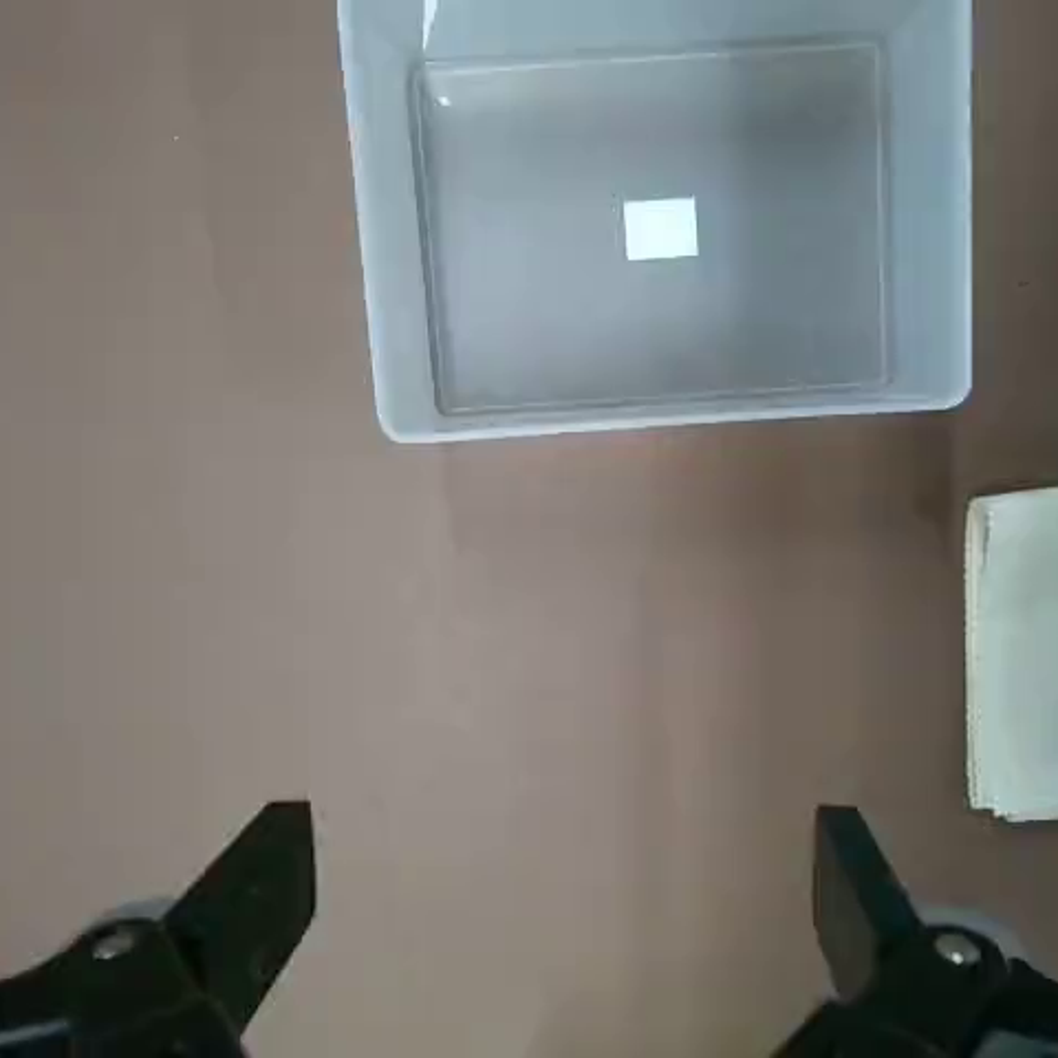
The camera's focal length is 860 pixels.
To grasp the small white label, the gripper must open about 4.6 cm.
